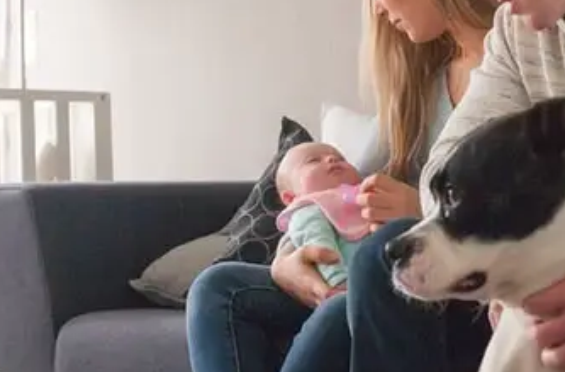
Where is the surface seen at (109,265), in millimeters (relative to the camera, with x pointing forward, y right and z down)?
(2398, -306, 141)

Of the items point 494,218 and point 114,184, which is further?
point 114,184

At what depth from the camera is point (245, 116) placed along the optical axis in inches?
128

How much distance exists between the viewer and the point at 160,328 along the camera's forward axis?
2082mm

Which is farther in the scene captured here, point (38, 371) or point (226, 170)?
point (226, 170)

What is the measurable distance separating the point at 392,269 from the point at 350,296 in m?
0.21

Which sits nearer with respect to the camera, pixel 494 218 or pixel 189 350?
pixel 494 218

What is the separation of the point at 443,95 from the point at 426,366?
0.70 metres

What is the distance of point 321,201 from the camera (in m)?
2.05

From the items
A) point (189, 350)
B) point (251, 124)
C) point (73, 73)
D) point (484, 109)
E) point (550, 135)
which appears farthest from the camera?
point (73, 73)

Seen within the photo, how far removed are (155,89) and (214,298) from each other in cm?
178

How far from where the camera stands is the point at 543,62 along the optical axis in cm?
148

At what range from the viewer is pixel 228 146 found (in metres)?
3.32

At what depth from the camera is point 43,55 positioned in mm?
3997

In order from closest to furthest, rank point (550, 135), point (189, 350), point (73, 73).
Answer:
point (550, 135), point (189, 350), point (73, 73)

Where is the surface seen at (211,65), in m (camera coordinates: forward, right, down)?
(3.35, -0.18, -0.30)

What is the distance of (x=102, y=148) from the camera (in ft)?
11.5

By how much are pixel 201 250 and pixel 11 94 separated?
4.04 ft

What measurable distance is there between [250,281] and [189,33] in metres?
1.63

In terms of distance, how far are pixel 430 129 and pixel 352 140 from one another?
36cm

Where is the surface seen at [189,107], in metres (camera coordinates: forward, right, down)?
(3.44, -0.24, -0.20)

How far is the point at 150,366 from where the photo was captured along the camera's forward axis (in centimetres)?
207

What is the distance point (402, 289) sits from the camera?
3.95 ft
